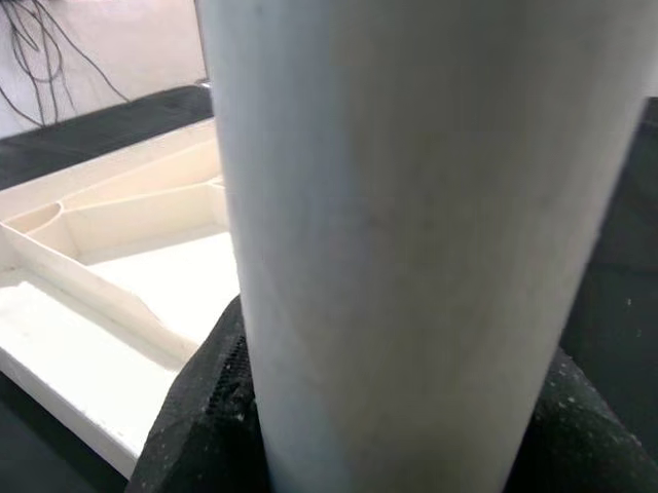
**Question:** From the camera, how far is the spot at 39,457? Reply in plain English.
**Answer:** Along the camera's viewing axis, the spot at 39,457 is 19.5 cm out.

**Question:** From the camera, how far is the spot at 244,412? Reply in plain English.
**Answer:** Along the camera's viewing axis, the spot at 244,412 is 6.0 cm out.

**Question:** From the camera, how far is the spot at 392,258? Reply in plain English.
**Answer:** Along the camera's viewing axis, the spot at 392,258 is 4.8 cm out.

**Question:** From the camera, how far is the spot at 572,376? Reply in plain English.
**Answer:** Along the camera's viewing axis, the spot at 572,376 is 6.6 cm out.

**Question:** From the camera, how far is the spot at 7,415? Reply in plain English.
**Answer:** Along the camera's viewing axis, the spot at 7,415 is 20.9 cm out.

**Question:** From the camera, how far is the spot at 442,133? Reply in plain English.
**Answer:** Along the camera's viewing axis, the spot at 442,133 is 4.2 cm out.

**Question:** How far off is the spot at 564,23 from whoever took this picture? Reply in plain English.
**Answer:** Looking through the camera, the spot at 564,23 is about 3.8 cm away.

**Question:** The spot at 244,412 and the spot at 564,23: distance? Reply in plain English.
**Answer:** In the real scene, the spot at 244,412 and the spot at 564,23 are separated by 6.0 cm, point to point.

